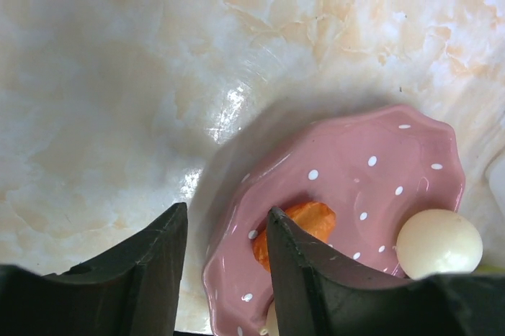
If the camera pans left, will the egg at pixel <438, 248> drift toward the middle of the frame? no
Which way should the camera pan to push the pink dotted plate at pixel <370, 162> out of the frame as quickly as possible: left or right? left
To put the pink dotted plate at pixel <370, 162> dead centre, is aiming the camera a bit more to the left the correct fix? no
